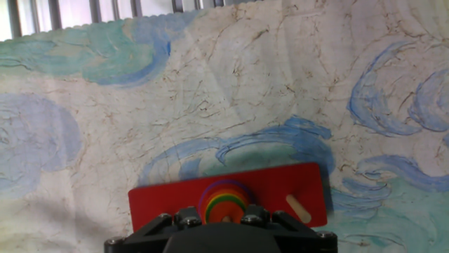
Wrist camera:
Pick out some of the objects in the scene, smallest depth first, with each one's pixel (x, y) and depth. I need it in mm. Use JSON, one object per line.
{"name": "colorful stacking ring", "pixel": [223, 198], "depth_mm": 234}
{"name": "red wooden peg board", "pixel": [270, 187], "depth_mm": 292}

